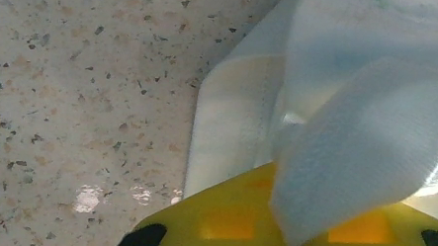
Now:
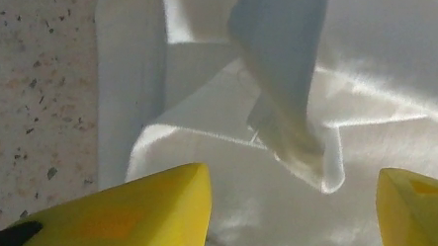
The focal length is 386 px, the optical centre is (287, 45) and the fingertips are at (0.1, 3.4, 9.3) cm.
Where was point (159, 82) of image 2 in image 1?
[255, 153]
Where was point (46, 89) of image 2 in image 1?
[131, 152]
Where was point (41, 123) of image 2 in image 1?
[121, 186]
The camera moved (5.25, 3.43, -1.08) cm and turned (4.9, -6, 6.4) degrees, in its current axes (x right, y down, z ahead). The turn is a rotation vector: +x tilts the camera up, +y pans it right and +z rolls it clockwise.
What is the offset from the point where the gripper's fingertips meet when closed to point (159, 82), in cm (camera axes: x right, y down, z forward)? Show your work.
Match in image 1: (255, 153)
Lens distortion: small
With the camera's turn undone = (255, 153) rotated by (-4.9, 6, -6.4) degrees = (310, 190)
Disparity in x = 310 - 159 = 151 px
Pixels from centre = 310 - 287 = 23 px
Depth = (focal length · move right - pixels from centre · move ahead) / disparity = (386 · 5.25 - 23 · (-1.08)) / 151 = (2026.5 - (-24.84)) / 151 = 2051.34 / 151 = 13.6 cm
Right of the camera = (x - centre x) · depth / focal length = (159 - 287) · 13.6 / 386 = -4.5 cm
Down from the camera = (y - centre y) · depth / focal length = (82 - 45) · 13.6 / 386 = 1.3 cm
Offset = (right, down, depth) - fingertips = (-4.5, 1.3, 13.6) - (0.1, 3.4, 9.3) = (-4.6, -2.1, 4.3) cm
If I closed now, would that point be between the fingertips? no
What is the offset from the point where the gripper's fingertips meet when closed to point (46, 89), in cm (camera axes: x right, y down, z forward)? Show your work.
Match in image 1: (131, 152)
Lens distortion: small
With the camera's turn undone = (131, 152) rotated by (-4.9, 6, -6.4) degrees = (187, 199)
Disparity in x = 187 - 46 = 141 px
Pixels from centre = 187 - 287 = -100 px
Depth = (focal length · move right - pixels from centre · move ahead) / disparity = (386 · 5.25 - (-100) · (-1.08)) / 141 = (2026.5 - 108) / 141 = 1918.5 / 141 = 13.6 cm
Right of the camera = (x - centre x) · depth / focal length = (46 - 287) · 13.6 / 386 = -8.5 cm
Down from the camera = (y - centre y) · depth / focal length = (89 - 45) · 13.6 / 386 = 1.6 cm
Offset = (right, down, depth) - fingertips = (-8.5, 1.6, 13.6) - (0.1, 3.4, 9.3) = (-8.6, -1.8, 4.3) cm
If I closed now, would that point be between the fingertips? no
